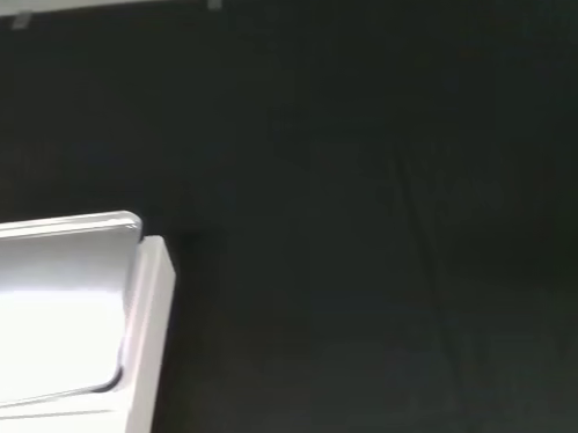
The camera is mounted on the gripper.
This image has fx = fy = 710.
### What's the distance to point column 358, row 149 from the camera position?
72 cm

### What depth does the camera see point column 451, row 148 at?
71 cm

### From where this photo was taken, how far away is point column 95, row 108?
81 cm

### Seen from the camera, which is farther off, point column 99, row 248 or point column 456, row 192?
Point column 456, row 192

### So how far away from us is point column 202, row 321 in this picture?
59 cm

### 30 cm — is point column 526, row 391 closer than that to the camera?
No

